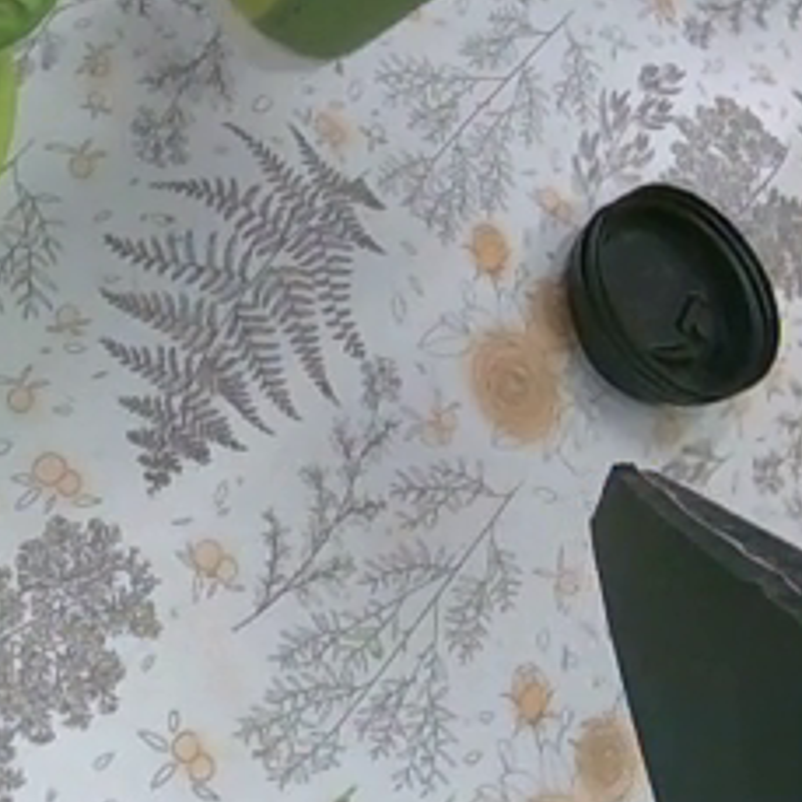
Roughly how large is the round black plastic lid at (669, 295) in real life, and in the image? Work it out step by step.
True size ≈ 9.2 cm
Edges: (644, 191), (697, 405)
Size in the image = √((697 − 644)² + (405 − 191)²) = 220 px
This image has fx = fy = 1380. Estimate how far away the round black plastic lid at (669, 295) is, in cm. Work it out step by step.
Distance = focal length × true size / size in the image = 1380 × 9.2 / 220 = 57.7 cm
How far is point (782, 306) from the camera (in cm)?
62.0
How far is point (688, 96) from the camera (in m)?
0.637
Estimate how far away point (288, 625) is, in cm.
45.5
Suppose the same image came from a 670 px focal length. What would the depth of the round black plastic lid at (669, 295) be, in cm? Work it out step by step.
Distance = focal length × true size / size in the image = 670 × 9.2 / 220 = 28.0 cm
